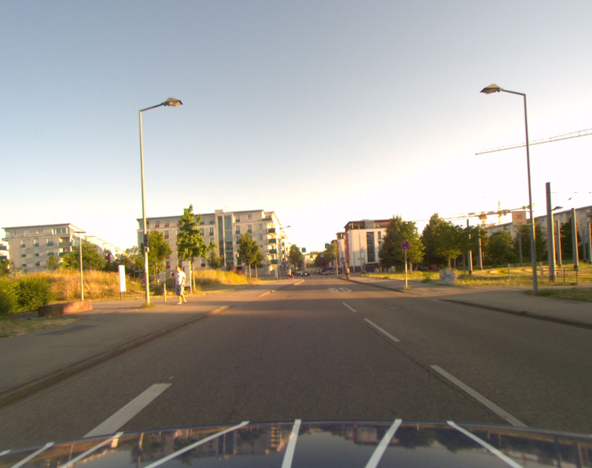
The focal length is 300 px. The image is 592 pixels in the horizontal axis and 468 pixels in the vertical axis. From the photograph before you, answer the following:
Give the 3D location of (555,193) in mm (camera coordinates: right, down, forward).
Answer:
(16295, -2452, 18918)

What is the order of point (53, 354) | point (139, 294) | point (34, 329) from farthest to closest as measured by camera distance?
1. point (139, 294)
2. point (34, 329)
3. point (53, 354)

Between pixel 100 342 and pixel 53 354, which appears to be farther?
pixel 100 342

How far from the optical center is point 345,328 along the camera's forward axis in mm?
8078

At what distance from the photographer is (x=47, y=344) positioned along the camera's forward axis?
6529mm

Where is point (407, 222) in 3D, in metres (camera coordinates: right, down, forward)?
(17.04, -1.65, 45.81)

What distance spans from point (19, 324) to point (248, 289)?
1570 centimetres

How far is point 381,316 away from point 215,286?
21.6 metres

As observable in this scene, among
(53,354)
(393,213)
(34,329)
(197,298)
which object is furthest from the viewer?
(393,213)

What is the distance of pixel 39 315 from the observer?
11.9 metres

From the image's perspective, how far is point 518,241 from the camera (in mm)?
57327

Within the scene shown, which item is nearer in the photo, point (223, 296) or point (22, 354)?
point (22, 354)

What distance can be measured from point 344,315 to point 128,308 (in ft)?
32.2

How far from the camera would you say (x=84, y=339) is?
23.0 ft

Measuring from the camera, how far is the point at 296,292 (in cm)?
2129

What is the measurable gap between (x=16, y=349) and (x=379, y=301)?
1318cm

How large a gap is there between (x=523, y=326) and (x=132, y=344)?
9.82 metres

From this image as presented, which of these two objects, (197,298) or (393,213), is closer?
(197,298)

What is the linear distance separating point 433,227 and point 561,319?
52947mm

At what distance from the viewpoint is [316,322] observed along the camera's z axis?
906 cm

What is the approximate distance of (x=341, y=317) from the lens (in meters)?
9.78

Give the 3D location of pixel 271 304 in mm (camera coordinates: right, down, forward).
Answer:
(-1177, 3457, 14265)

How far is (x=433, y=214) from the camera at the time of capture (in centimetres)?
5943
